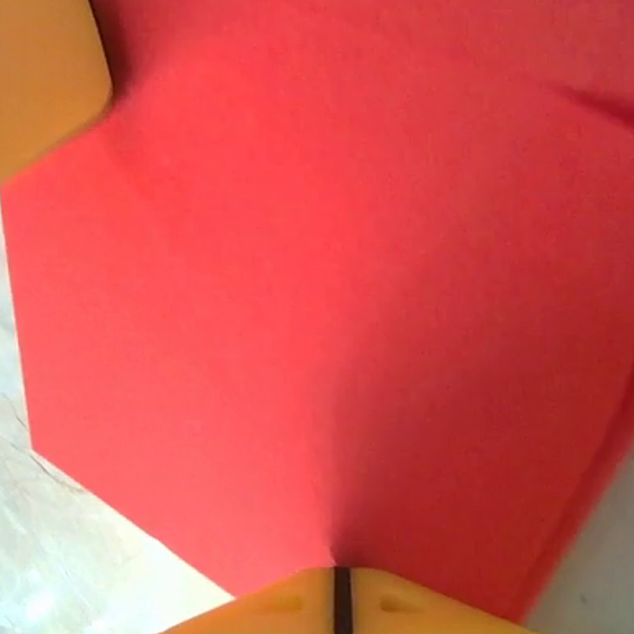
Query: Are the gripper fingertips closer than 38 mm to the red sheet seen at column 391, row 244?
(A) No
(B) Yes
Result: (A) No
